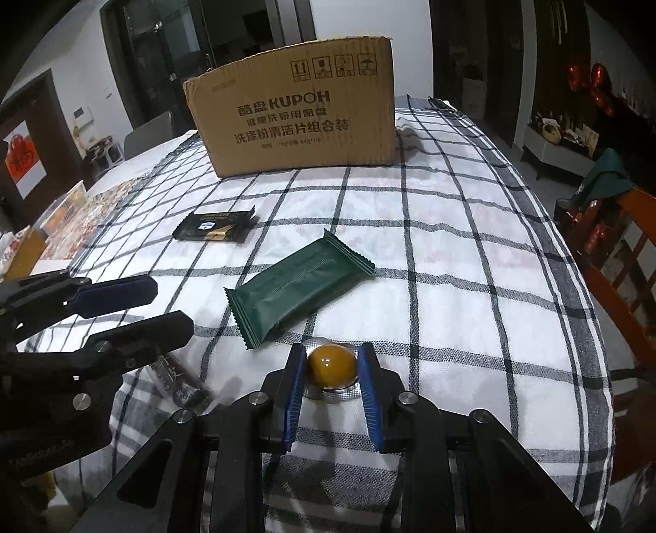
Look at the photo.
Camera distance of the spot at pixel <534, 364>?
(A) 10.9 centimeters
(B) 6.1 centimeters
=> A
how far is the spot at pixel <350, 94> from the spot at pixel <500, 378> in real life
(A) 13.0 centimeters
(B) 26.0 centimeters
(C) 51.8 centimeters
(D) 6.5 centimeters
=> B
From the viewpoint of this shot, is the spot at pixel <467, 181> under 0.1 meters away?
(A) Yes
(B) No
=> B
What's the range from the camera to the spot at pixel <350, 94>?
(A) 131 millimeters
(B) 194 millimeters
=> B
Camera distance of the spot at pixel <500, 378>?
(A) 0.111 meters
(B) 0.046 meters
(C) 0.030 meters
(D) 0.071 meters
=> A
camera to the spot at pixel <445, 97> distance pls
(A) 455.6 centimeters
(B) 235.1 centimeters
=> B
